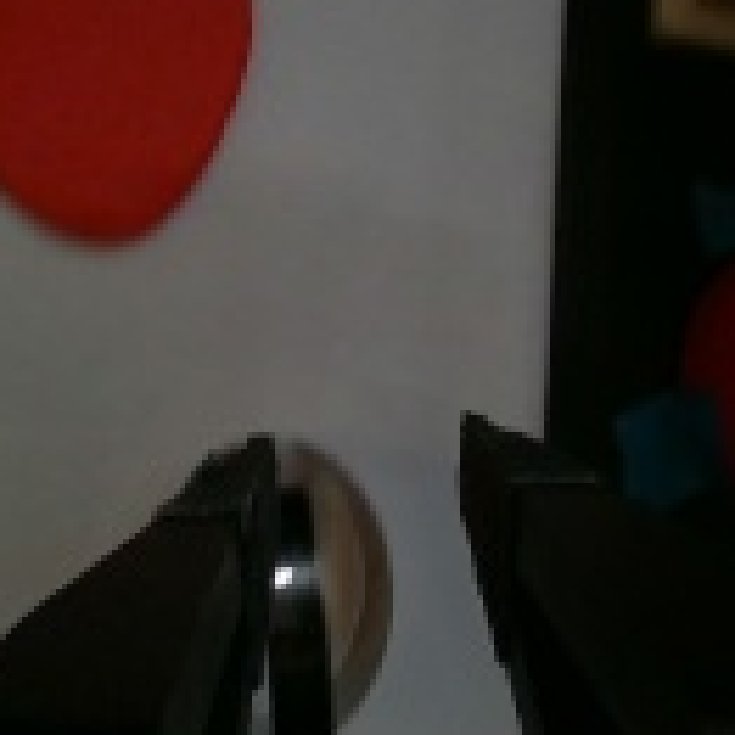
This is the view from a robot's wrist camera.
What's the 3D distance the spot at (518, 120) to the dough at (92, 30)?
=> 12 cm
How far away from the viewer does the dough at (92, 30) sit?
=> 22 cm
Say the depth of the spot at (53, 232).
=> 22 cm
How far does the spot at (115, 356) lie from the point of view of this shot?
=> 22 cm
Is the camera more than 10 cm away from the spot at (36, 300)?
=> Yep
